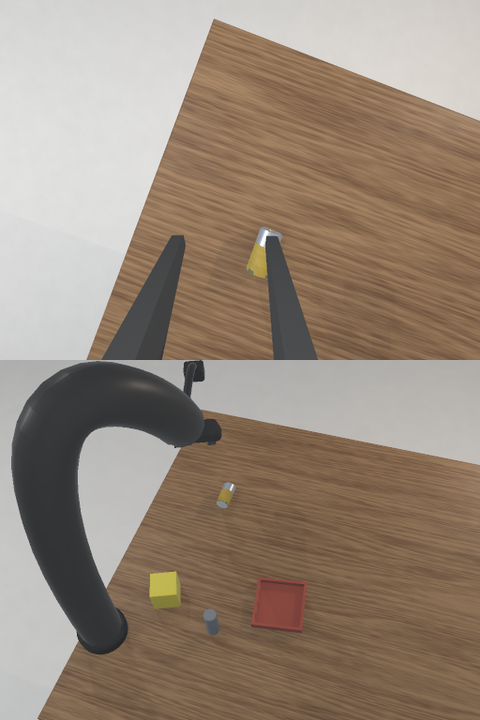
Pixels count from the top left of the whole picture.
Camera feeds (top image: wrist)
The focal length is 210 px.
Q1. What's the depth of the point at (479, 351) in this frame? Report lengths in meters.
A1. Its depth is about 0.264 m.

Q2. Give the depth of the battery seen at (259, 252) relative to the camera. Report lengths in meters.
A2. 0.234 m from the camera.

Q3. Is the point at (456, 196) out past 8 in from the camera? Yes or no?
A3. Yes

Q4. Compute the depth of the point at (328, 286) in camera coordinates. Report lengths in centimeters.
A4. It's about 25.9 cm away.

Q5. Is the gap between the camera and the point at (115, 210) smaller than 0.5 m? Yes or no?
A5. No

